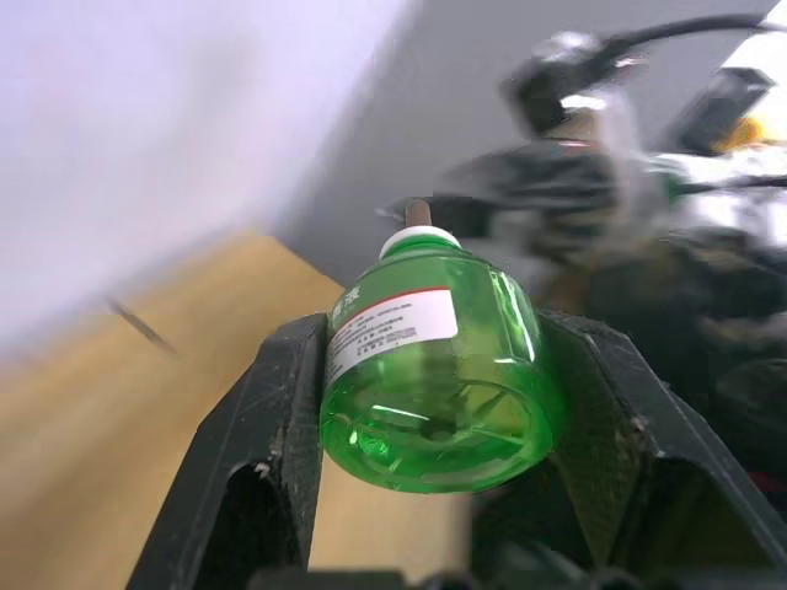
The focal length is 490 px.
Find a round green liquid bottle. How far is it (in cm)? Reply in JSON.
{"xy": [444, 400], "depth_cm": 7.4}
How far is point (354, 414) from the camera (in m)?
0.077
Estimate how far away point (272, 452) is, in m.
0.059
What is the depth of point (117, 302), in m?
0.366
